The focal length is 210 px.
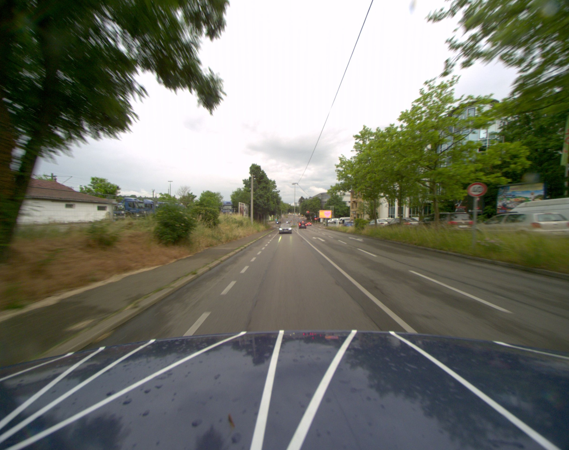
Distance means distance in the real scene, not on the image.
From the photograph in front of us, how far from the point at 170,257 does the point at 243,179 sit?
127ft

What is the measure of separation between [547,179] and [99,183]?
52301 mm

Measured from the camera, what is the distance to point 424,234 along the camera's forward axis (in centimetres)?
1405

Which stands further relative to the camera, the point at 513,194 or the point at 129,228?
the point at 513,194

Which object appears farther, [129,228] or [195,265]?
[129,228]

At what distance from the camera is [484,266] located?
814 cm

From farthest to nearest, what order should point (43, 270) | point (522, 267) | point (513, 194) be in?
point (513, 194) → point (522, 267) → point (43, 270)

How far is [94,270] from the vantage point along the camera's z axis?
5564mm

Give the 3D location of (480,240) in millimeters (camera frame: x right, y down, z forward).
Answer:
(8613, 663, 9550)

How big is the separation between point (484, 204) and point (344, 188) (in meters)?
14.9

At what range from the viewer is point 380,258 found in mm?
10064

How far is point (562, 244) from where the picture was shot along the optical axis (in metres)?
7.07

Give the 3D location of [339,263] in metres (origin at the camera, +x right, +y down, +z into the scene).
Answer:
(2.21, 1.54, 8.77)

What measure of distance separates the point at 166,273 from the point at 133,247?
7.80ft

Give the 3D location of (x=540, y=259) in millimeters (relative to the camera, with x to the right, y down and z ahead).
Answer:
(7962, 1057, 6808)

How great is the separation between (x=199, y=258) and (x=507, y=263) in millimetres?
11733

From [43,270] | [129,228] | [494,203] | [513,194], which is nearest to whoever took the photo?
[43,270]

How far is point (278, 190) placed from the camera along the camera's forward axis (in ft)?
207

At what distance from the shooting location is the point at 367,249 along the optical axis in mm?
13175

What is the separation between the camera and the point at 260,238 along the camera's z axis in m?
20.9

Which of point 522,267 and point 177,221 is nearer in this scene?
point 522,267

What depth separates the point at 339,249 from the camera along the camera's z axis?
44.0ft

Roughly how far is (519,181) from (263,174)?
117 ft
